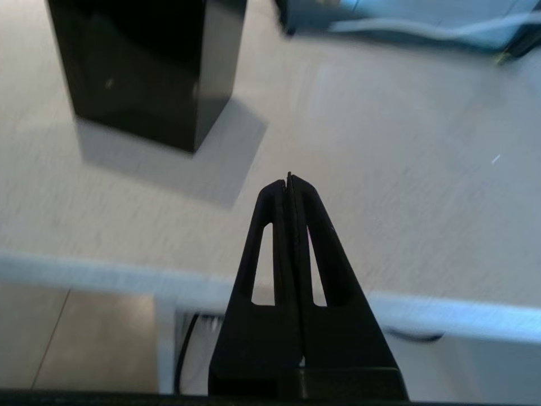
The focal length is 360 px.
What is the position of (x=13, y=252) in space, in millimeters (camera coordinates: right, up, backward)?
(-185, -36, -252)

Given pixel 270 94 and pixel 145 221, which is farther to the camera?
pixel 270 94

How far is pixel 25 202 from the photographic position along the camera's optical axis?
275 mm

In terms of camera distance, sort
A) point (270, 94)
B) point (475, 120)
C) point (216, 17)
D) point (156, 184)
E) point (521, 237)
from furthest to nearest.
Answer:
point (475, 120), point (270, 94), point (521, 237), point (156, 184), point (216, 17)

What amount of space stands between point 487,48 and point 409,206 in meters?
0.50

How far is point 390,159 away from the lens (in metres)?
0.42

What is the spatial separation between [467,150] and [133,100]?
0.40 meters

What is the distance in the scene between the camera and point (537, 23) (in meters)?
0.63

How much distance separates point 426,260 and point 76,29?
1.175ft

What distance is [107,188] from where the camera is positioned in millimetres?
300

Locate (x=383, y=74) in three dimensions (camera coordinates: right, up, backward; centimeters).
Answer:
(16.6, 19.0, -54.2)

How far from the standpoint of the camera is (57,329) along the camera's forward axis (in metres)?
1.08

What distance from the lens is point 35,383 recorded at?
98.9 centimetres

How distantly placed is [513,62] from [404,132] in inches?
15.56

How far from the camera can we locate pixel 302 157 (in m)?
0.38

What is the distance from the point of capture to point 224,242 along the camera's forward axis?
0.29 m

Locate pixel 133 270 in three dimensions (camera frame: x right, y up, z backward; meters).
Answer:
(-0.102, -0.050, -0.266)

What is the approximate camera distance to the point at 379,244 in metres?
0.34

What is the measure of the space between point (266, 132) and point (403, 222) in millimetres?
170

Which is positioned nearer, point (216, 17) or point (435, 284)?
point (216, 17)

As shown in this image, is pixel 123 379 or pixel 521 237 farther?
pixel 123 379

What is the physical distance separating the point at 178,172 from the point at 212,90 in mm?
83

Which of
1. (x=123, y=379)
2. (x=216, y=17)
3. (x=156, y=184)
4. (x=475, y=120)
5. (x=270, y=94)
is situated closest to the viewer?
(x=216, y=17)
